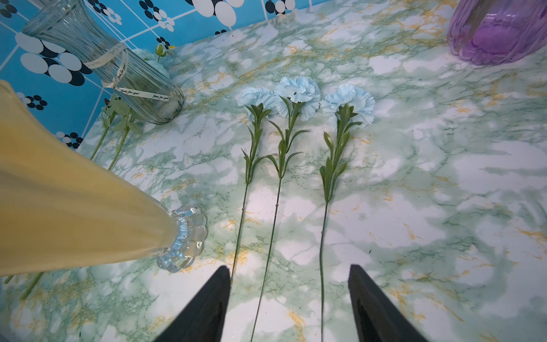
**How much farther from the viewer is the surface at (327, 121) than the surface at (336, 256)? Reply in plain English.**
The difference in camera distance, the surface at (327, 121) minus the surface at (336, 256), is 0.08 metres.

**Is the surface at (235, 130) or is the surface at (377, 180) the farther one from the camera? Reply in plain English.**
In terms of distance to the camera, between the surface at (235, 130) and the surface at (377, 180) the larger belongs to the surface at (235, 130).

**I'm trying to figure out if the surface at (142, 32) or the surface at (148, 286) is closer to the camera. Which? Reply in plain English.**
Looking at the surface at (142, 32) and the surface at (148, 286), what sits nearer the lens is the surface at (148, 286).

